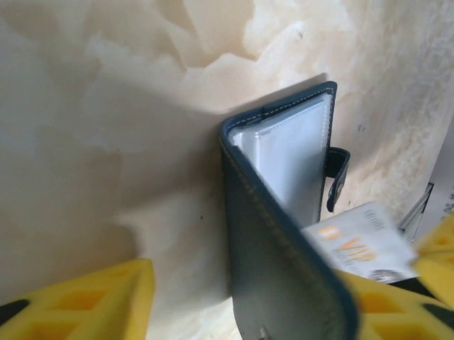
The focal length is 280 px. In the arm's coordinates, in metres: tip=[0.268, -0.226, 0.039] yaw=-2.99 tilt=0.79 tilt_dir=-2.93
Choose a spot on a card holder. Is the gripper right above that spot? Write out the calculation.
Card holder: at (279, 157)
Spot straight below the gripper: (177, 239)
Offset right in the image ~ 0.052 m
Offset up in the image ~ 0.023 m
Image right, in the arm's axes = (cos(yaw), sin(yaw)) = (cos(-2.99), sin(-2.99)) = (-0.989, -0.151)
Image up, in the arm's axes = (-sin(yaw), cos(yaw)) = (0.151, -0.989)
Move = offset right * image right + offset up * image up = 0.052 * (-0.989, -0.151) + 0.023 * (0.151, -0.989) = (-0.048, -0.031) m
Goal = tip + move = (0.268, -0.226) + (-0.048, -0.031) = (0.220, -0.257) m
Distance to move = sqrt((-0.048)**2 + (-0.031)**2) = 0.057 m
Lined up (within 0.02 m)? 0.057 >= 0.02, so no
